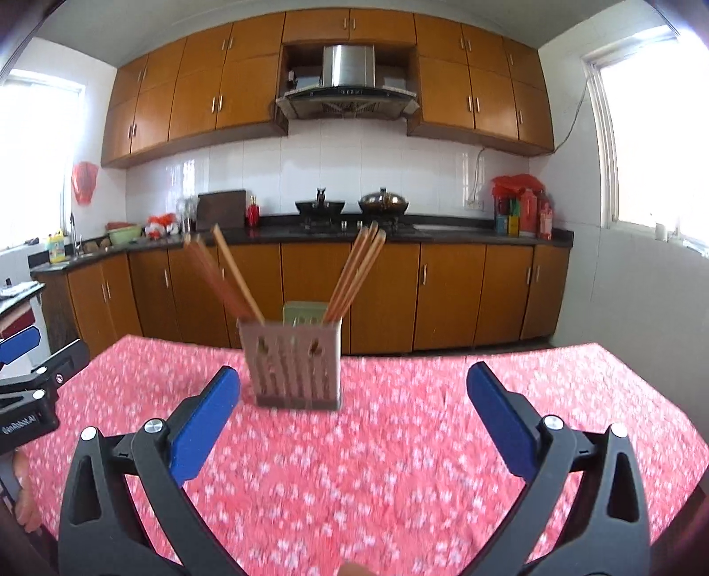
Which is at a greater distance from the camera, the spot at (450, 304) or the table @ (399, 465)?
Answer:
The spot at (450, 304)
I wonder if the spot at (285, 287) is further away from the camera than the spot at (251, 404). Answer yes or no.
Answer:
Yes
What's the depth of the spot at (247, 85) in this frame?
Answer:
132cm
